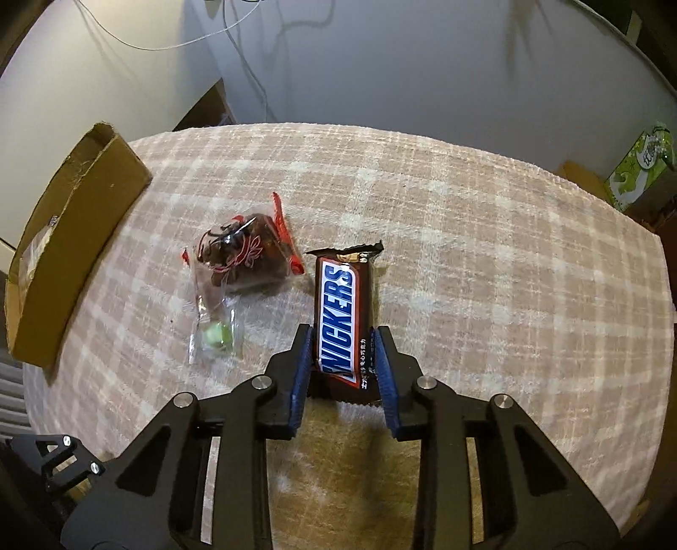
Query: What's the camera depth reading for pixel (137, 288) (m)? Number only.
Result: 0.152
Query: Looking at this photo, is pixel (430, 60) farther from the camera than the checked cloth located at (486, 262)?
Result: Yep
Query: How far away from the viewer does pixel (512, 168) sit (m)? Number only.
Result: 0.159
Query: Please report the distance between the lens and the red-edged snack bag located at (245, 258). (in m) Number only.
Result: 0.120
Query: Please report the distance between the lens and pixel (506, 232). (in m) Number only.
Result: 0.141
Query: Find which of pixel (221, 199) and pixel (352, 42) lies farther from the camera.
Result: pixel (352, 42)
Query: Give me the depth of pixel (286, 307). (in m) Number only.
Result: 0.138
